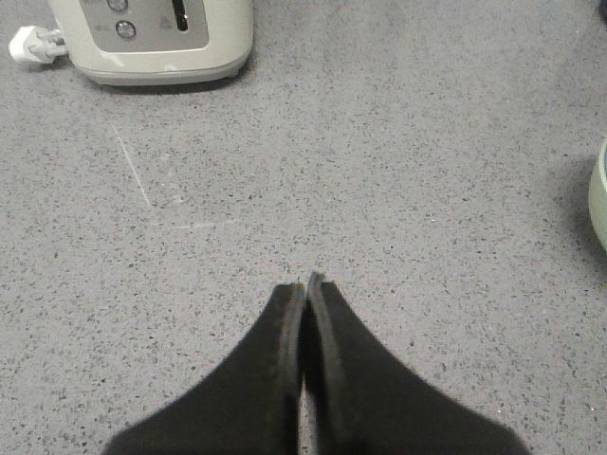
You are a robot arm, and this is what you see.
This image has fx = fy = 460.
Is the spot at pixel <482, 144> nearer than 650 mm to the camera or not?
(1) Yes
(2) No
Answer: 1
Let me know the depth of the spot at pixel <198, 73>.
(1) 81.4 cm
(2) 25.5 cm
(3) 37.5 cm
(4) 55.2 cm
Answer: 3
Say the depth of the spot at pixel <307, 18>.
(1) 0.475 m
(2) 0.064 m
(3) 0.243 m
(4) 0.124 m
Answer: 1
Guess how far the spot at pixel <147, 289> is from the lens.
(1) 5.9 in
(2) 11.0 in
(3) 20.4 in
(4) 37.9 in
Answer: 2
